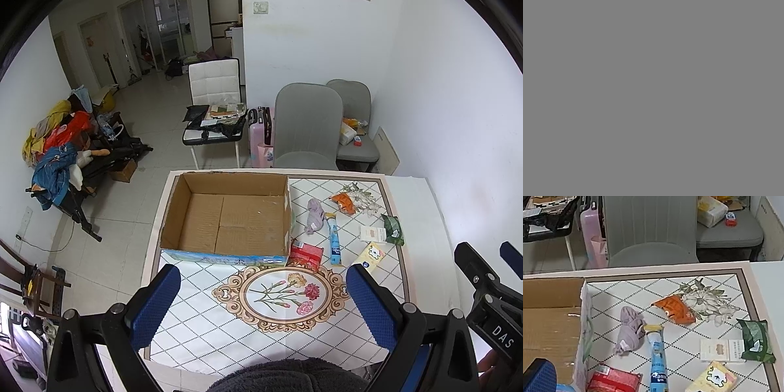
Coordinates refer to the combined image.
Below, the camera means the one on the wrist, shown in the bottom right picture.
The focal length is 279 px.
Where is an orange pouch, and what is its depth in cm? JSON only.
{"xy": [676, 308], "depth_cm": 63.2}
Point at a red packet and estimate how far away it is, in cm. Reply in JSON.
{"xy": [614, 385], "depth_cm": 52.4}
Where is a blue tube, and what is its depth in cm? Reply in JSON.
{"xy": [658, 364], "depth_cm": 57.1}
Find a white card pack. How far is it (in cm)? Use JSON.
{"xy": [719, 350], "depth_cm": 59.9}
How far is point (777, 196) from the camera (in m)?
1.18
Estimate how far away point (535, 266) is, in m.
1.71
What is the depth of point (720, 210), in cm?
131.5
